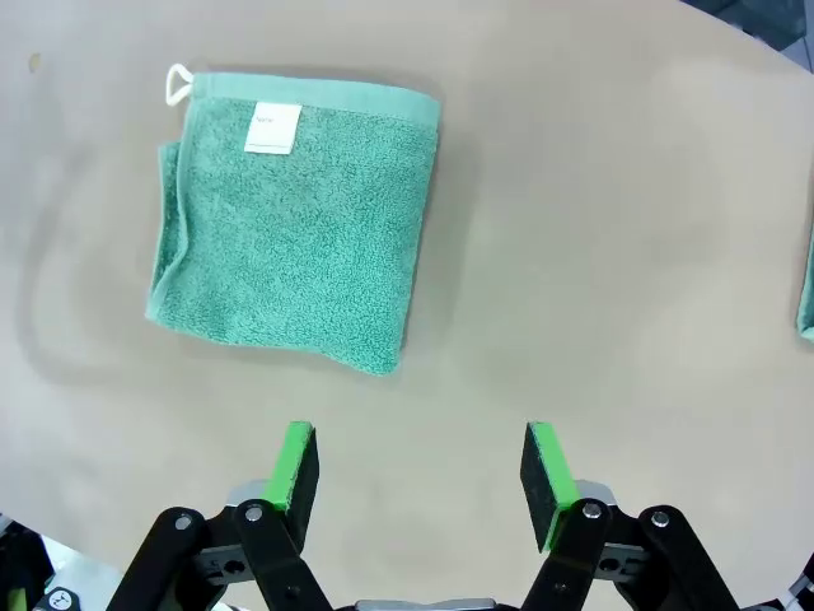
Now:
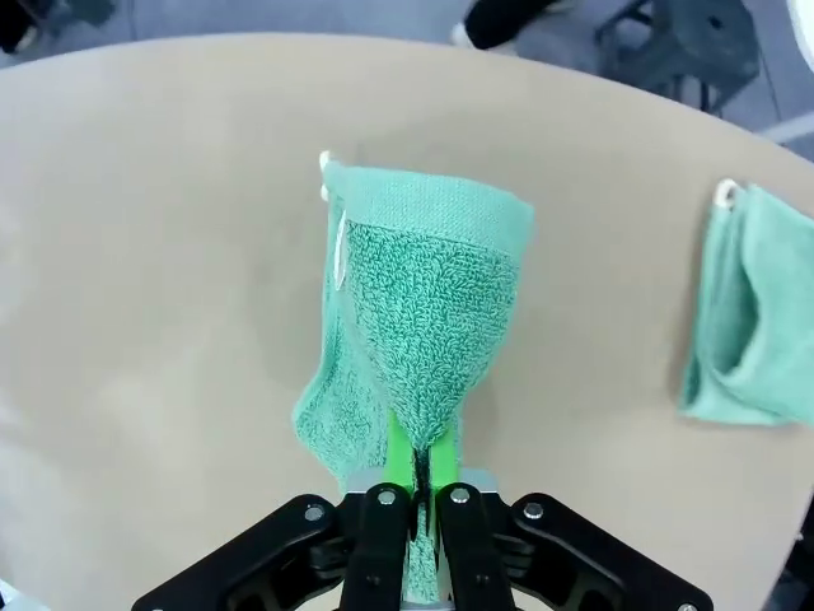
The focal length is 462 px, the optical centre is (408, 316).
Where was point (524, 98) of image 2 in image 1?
[693, 37]
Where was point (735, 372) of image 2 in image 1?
out of view
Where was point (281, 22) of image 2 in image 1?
out of view
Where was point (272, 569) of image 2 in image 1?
on the gripper
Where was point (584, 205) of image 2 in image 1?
[740, 141]
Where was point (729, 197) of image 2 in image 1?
out of view
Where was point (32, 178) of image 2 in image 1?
[130, 70]
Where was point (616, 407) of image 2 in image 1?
[754, 325]
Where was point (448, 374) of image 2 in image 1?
moved
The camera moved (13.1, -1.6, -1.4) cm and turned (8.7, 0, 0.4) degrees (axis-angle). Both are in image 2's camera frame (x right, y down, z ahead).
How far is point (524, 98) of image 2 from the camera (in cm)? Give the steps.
In image 1: (693, 37)
Lens distortion: too large to triangulate
Depth ~ 29.7 cm
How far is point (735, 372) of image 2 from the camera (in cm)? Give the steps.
In image 1: out of view, so can't triangulate
Depth ~ 26.9 cm
